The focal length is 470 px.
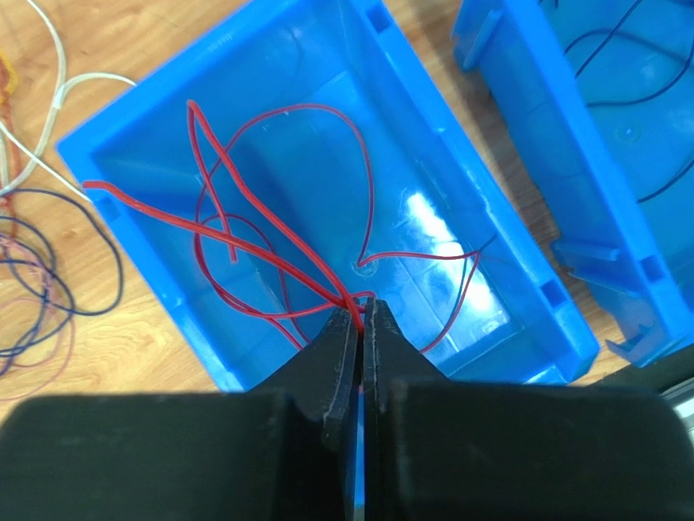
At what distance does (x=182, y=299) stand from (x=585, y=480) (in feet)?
0.648

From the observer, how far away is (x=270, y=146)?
30.6 cm

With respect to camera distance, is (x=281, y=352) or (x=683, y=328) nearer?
(x=683, y=328)

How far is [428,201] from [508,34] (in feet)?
0.388

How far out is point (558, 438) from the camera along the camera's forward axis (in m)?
0.032

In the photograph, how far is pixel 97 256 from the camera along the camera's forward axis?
32.5cm

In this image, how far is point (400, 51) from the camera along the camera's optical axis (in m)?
0.189

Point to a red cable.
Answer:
[263, 233]

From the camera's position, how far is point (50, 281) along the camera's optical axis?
32.9 centimetres

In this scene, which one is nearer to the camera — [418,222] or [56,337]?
[418,222]

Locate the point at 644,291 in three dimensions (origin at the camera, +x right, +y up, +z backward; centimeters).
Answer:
(12.7, -1.3, -19.3)

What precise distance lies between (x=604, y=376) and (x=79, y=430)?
342 millimetres

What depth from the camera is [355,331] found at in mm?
116

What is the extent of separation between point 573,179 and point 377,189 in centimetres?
12.3

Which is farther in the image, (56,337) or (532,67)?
(56,337)

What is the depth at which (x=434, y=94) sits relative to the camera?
0.620ft

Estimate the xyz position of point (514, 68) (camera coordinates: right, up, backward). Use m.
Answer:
(0.080, 0.091, -0.218)

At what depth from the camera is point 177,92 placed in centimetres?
20.2
